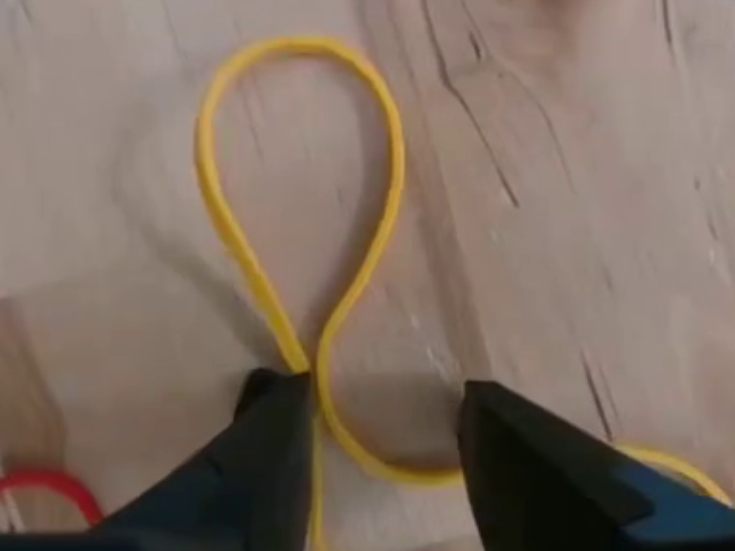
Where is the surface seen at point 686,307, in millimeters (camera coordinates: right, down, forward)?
(47, 5, 95)

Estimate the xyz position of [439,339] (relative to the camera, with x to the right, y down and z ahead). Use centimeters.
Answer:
(1.0, 0.9, 9.2)

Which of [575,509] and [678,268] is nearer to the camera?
[575,509]

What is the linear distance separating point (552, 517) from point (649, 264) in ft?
0.140

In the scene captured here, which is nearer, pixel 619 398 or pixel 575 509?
pixel 575 509

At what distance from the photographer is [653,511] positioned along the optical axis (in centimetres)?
6.1

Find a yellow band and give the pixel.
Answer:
(213,173)

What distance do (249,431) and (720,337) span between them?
0.071 metres

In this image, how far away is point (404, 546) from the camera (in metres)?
0.098

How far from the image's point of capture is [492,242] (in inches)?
3.59

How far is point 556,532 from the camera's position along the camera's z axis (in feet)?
0.226

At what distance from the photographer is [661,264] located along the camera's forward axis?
94 millimetres

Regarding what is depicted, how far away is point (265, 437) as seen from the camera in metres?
0.077

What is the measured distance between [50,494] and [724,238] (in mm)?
109

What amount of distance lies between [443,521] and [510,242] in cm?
4.5

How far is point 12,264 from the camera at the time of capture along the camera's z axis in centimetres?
8.8

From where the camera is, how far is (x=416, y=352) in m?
0.093
